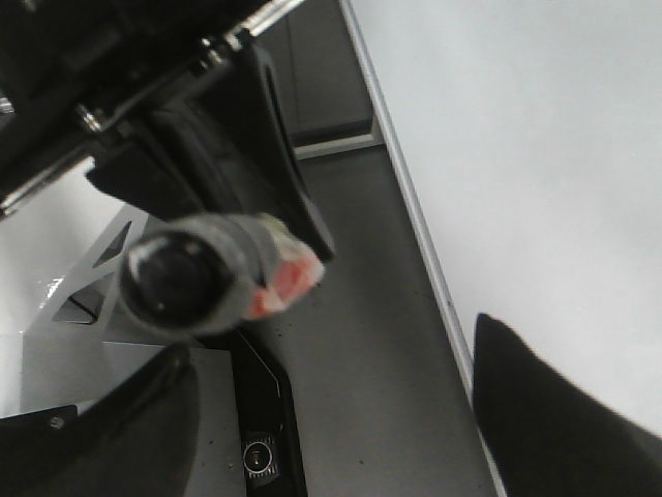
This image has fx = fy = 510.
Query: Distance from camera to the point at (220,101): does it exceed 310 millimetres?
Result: no
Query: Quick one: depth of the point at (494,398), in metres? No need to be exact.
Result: Around 0.10 metres.
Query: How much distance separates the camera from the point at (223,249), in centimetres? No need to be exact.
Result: Roughly 11 centimetres.
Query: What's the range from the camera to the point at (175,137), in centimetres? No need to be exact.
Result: About 16 centimetres from the camera.
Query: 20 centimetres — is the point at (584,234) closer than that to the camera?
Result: no
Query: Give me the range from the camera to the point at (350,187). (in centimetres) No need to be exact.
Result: 120 centimetres, roughly.
